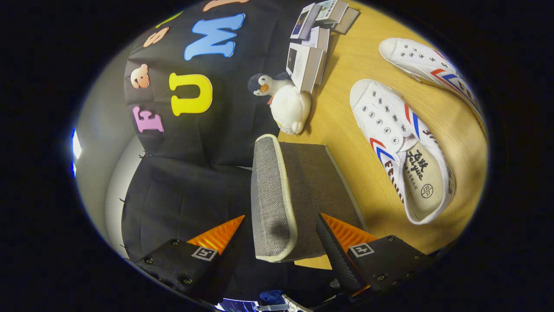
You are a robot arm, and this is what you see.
Distance of the surface at (x=197, y=243) relative to the toy penguin seen at (x=286, y=102)? Answer: The toy penguin seen at (x=286, y=102) and the surface at (x=197, y=243) sit about 0.442 metres from each other.
How far is the surface at (x=277, y=115) from me, looking through this camera? Answer: The surface at (x=277, y=115) is at a depth of 0.452 metres.
Which is closer: the toy penguin seen at (x=286, y=102), the storage box seen at (x=303, y=190)? Answer: In this photo, of the toy penguin seen at (x=286, y=102) and the storage box seen at (x=303, y=190), the one closer to the camera is the storage box.
What's the as-the-crow-flies distance from the storage box seen at (x=303, y=190) to the surface at (x=313, y=173)? Answer: The distance separating the storage box seen at (x=303, y=190) and the surface at (x=313, y=173) is roughly 0.053 metres.
The surface at (x=197, y=243) is how far from the camera? Answer: From the lens, the surface at (x=197, y=243) is about 0.079 metres away.
Please determine how far apart the surface at (x=277, y=115) and the surface at (x=233, y=146) are. Answer: As the crow flies, the surface at (x=277, y=115) to the surface at (x=233, y=146) is 0.657 metres.
How far does the camera sit from the surface at (x=335, y=78)? Answer: In this image, the depth of the surface at (x=335, y=78) is roughly 0.287 metres.
dist the surface at (x=198, y=194) to the surface at (x=335, y=78)? Answer: From the surface at (x=198, y=194) to the surface at (x=335, y=78) it is 1.070 metres.
